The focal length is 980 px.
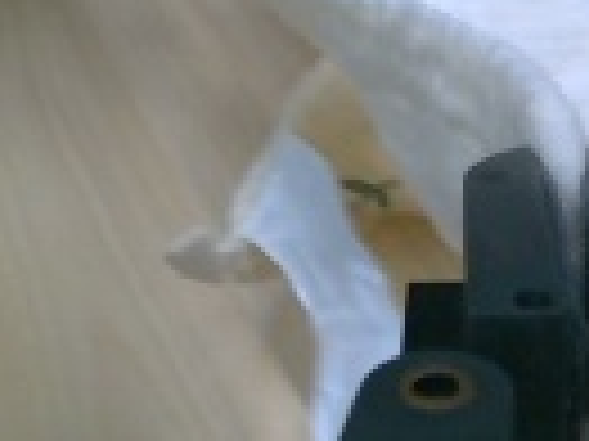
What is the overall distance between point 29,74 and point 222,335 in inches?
5.73

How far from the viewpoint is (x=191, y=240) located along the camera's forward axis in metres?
0.288

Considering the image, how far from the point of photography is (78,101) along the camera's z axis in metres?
0.350

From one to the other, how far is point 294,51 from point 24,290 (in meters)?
0.116

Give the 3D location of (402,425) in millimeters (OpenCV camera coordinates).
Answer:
(8, 14, 67)

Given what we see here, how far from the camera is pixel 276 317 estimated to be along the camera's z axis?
269 mm

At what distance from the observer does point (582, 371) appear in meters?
0.082

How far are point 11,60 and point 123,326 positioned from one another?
0.452 feet

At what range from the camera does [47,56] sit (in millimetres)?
371

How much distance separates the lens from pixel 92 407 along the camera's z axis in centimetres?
26.6

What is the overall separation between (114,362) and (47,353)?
21 millimetres

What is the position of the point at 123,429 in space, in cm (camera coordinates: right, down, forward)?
(-4.1, 5.2, 25.9)

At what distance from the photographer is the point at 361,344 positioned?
9.09 inches

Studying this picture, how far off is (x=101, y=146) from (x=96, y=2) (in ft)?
0.271

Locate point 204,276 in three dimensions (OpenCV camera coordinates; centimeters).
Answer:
(-2.4, 1.5, 28.5)

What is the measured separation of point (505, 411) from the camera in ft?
0.219

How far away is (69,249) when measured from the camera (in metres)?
0.305
